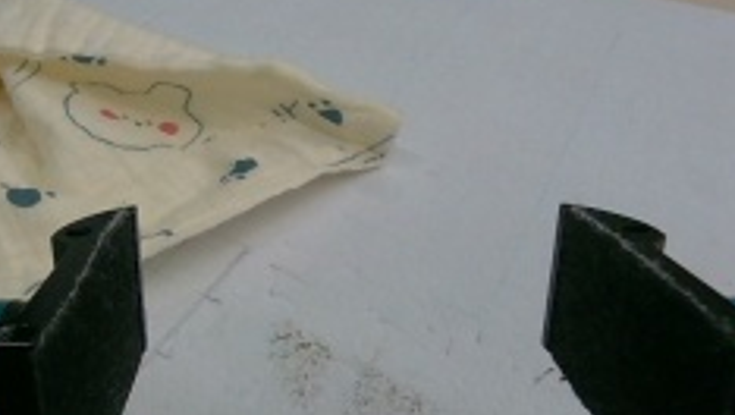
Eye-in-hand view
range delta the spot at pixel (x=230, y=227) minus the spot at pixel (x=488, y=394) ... 4.1cm
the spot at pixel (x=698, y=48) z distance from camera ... 33.4cm
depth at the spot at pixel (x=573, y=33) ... 34.1cm
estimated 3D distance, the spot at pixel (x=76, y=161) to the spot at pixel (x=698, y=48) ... 27.7cm
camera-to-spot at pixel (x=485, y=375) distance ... 18.9cm
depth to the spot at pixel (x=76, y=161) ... 23.3cm
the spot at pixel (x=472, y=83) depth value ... 30.1cm
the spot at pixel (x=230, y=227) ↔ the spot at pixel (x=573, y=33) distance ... 20.4cm
